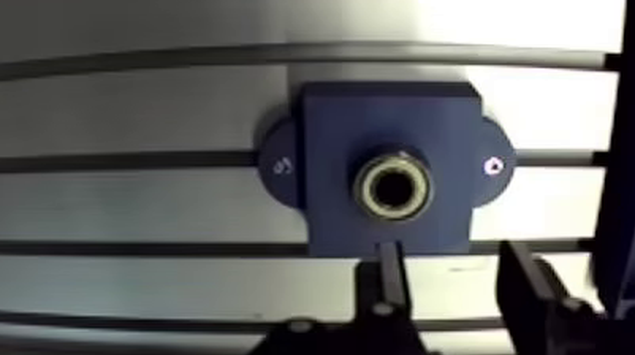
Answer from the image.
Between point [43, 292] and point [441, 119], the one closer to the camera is point [441, 119].
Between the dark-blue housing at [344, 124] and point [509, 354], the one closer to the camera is the dark-blue housing at [344, 124].
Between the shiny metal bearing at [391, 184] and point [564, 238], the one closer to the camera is the shiny metal bearing at [391, 184].
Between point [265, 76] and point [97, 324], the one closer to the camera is point [265, 76].
